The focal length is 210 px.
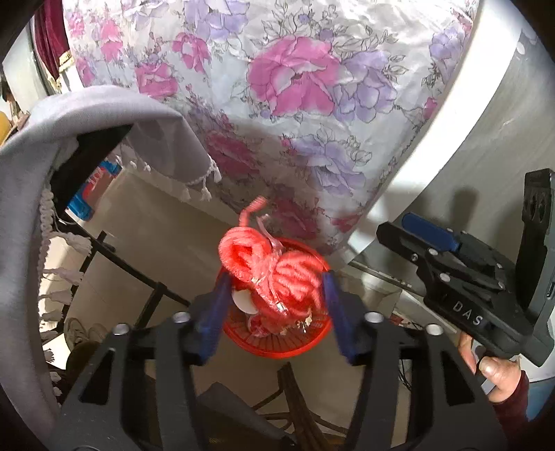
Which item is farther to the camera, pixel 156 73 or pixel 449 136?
pixel 156 73

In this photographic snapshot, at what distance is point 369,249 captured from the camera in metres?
0.60

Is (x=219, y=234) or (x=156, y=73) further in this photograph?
(x=219, y=234)

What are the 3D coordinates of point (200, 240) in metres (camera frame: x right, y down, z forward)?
(-0.320, 0.072, 0.828)

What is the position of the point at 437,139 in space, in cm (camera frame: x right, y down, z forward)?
(22.0, -11.6, 22.2)

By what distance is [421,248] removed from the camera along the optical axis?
4.85 inches

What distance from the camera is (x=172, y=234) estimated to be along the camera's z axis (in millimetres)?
834

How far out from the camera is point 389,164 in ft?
0.72

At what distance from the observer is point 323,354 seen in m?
0.64

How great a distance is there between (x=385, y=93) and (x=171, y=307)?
843 mm

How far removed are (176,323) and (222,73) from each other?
10.86 inches

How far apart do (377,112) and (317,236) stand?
0.27 metres

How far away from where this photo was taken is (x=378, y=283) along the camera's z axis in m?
0.72

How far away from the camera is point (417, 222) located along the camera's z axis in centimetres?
16.9

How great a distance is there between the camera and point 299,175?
0.32 m

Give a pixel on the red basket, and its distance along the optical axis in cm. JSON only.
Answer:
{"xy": [274, 341], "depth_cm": 36.1}

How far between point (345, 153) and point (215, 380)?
785mm

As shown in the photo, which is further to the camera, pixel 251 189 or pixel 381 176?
pixel 251 189
